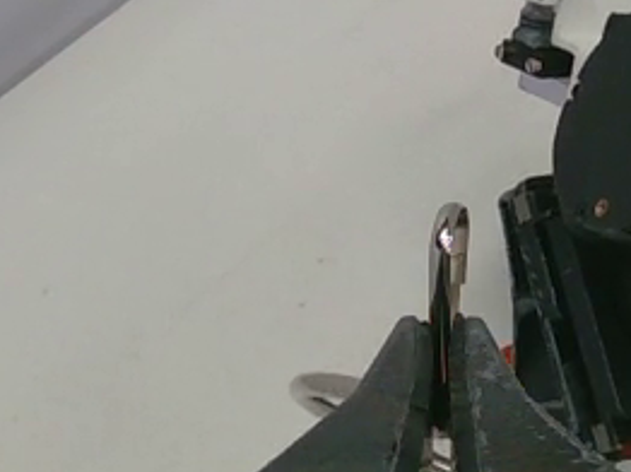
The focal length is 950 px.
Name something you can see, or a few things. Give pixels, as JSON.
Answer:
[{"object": "thin silver keyring", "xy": [449, 278]}]

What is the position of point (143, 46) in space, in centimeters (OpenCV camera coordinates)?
(-11.5, -12.9, 66.3)

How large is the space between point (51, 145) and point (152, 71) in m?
0.081

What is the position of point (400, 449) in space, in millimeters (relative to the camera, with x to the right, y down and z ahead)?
(8, 20, 91)

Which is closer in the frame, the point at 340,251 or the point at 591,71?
the point at 591,71

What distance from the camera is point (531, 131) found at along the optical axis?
1.653 ft

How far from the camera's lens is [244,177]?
56.7 cm

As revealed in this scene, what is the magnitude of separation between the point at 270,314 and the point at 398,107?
142mm

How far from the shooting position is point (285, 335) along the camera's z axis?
50.0cm

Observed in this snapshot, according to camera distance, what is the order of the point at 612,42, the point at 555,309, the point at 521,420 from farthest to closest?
the point at 555,309 > the point at 612,42 > the point at 521,420

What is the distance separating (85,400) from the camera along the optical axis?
1.737ft

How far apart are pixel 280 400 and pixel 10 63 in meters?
0.365

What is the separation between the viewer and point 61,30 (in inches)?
27.95

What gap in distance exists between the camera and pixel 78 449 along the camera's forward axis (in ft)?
1.691

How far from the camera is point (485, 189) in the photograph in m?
0.497

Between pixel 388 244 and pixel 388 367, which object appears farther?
pixel 388 244

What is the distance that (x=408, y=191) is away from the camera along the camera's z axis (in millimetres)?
515

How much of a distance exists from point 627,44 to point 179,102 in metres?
0.439
